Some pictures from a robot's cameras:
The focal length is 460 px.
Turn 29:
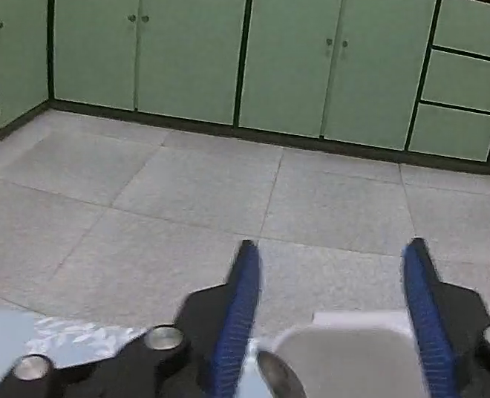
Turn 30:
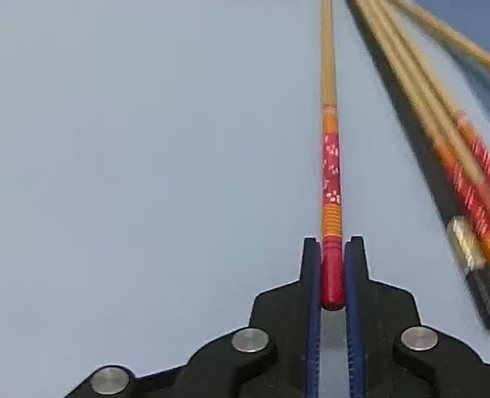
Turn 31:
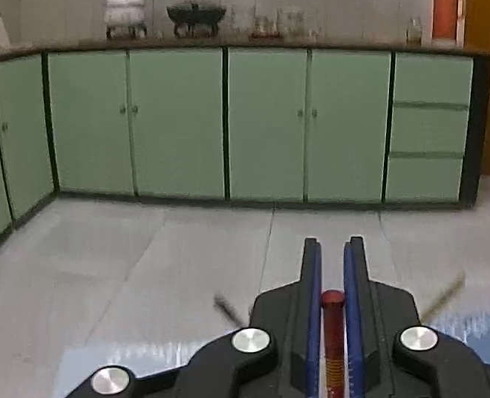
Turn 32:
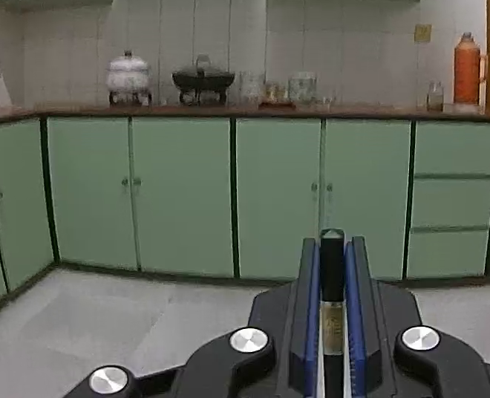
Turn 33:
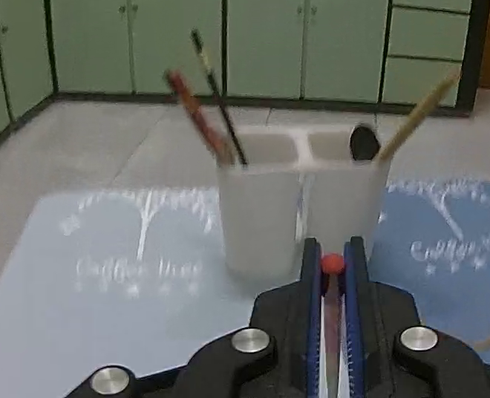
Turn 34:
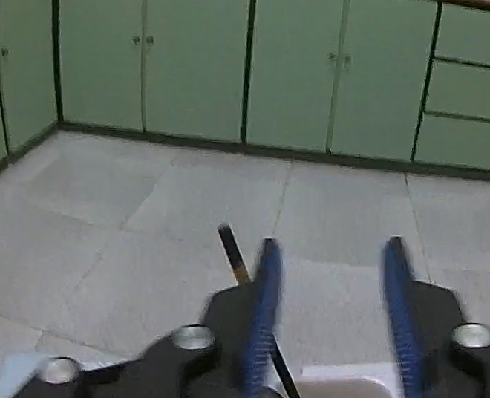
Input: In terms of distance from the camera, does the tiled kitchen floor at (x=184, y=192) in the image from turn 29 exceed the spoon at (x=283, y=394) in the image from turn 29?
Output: Yep
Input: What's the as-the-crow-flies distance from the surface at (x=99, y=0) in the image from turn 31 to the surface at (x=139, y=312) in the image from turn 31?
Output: Close to 1.85 m.
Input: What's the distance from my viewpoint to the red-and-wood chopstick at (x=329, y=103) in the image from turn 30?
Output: It's 0.19 m away.
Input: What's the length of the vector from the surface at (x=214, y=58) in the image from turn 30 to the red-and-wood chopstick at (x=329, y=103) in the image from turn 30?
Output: Roughly 0.07 m.
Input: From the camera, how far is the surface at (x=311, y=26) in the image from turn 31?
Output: The camera is 2.30 m from the surface at (x=311, y=26) in the image from turn 31.
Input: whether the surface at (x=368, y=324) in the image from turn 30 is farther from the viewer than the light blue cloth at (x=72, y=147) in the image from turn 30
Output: Nope
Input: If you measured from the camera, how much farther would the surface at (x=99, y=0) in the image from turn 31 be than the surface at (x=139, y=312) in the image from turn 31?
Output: Around 0.97 m deeper.
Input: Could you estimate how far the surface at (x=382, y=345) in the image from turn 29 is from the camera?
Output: That's 0.21 m.
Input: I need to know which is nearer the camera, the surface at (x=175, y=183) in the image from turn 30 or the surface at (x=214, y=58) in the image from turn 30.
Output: The surface at (x=175, y=183) in the image from turn 30, it seems.
